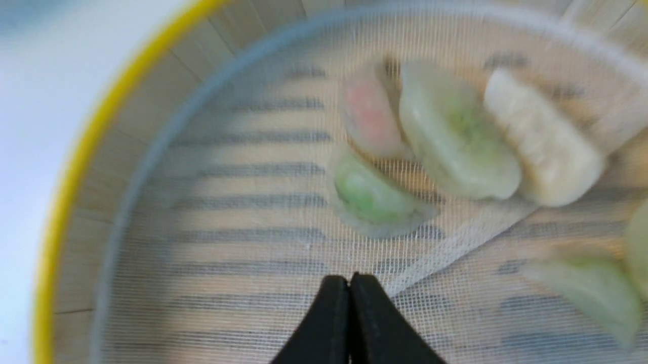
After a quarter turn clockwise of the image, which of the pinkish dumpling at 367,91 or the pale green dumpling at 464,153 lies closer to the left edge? The pale green dumpling
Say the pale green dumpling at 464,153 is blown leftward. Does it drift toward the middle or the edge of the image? The middle
